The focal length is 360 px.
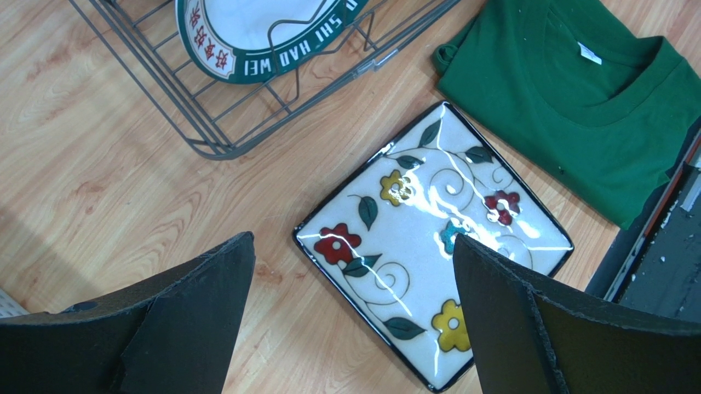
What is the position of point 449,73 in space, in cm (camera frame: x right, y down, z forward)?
(9.7, -13.1, 36.4)

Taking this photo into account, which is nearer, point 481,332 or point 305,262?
point 481,332

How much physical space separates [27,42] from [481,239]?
477 millimetres

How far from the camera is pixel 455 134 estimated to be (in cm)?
36.6

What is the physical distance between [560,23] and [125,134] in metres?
0.468

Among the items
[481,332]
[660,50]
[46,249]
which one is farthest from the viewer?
[660,50]

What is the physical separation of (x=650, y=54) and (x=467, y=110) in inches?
8.93

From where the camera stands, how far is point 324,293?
1.136ft

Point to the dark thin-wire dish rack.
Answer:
[216,123]

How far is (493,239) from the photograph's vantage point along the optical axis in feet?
1.182

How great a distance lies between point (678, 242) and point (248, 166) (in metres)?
0.484

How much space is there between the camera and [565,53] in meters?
0.386

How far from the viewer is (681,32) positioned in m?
0.438

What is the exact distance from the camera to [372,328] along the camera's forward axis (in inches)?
13.00

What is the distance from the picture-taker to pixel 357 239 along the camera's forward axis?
345 mm

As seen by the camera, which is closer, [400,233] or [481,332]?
[481,332]

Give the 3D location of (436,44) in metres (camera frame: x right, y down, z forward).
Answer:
(0.090, -0.173, 0.391)

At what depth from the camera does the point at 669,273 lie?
0.396 meters
